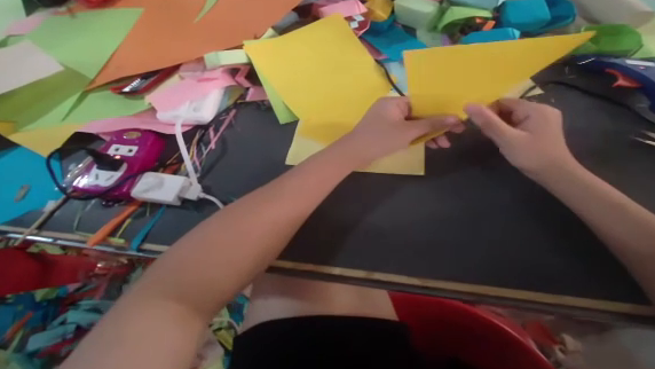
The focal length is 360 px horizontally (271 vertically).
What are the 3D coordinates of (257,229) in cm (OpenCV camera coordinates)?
(-6.0, 4.6, 33.7)

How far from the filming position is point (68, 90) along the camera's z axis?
0.48 meters

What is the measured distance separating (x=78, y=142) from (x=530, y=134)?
518 millimetres

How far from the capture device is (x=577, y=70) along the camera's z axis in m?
0.42

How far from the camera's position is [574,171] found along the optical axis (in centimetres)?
32.4

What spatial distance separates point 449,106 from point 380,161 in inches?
3.84

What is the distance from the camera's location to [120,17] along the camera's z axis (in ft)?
1.74

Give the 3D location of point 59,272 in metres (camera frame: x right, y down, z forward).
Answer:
(-0.704, 0.283, 1.075)

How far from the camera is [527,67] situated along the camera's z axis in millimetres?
288

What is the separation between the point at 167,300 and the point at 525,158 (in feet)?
1.05

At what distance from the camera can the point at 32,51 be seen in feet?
1.71

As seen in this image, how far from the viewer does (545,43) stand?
0.887 feet

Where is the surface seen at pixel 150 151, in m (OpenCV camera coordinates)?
(-0.203, -0.051, 0.417)

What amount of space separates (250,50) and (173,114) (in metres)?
0.14

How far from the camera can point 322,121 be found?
43.1cm

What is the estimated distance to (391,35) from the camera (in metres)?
0.47
